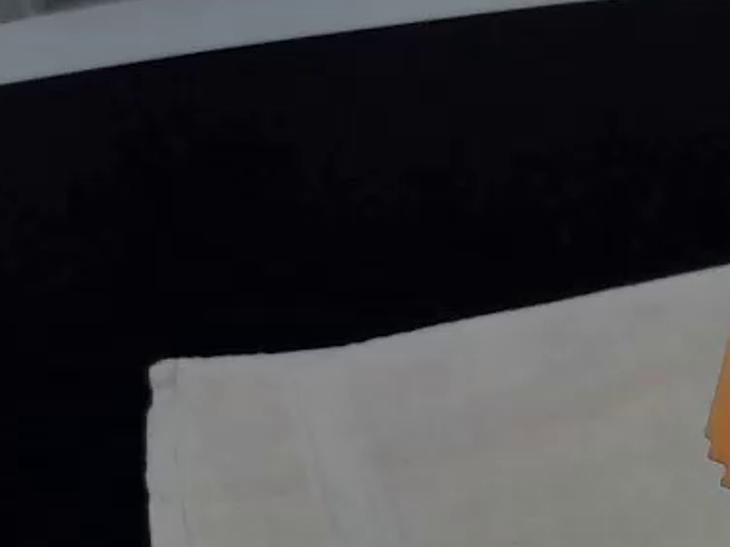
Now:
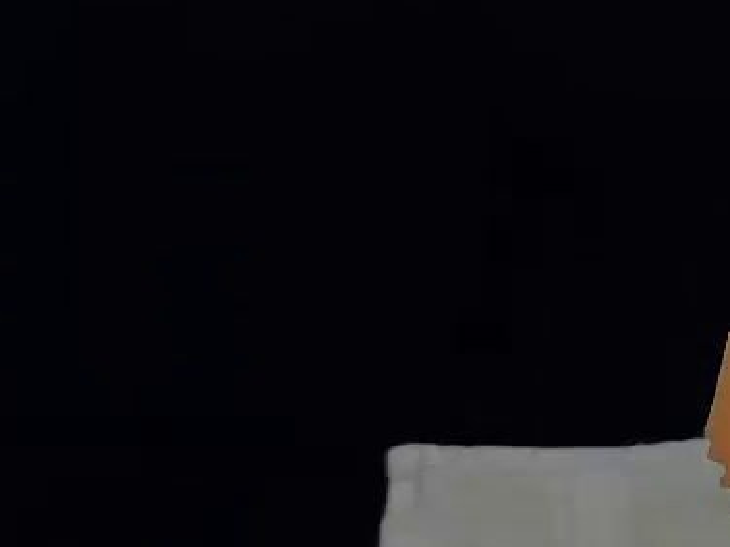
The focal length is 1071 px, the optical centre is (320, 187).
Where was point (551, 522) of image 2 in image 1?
[285, 395]
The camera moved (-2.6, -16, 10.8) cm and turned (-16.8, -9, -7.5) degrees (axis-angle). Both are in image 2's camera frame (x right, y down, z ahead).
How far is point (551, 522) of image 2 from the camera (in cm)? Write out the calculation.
Match in image 1: (285, 395)
Lens distortion: too large to triangulate
Depth ~ 34.7 cm
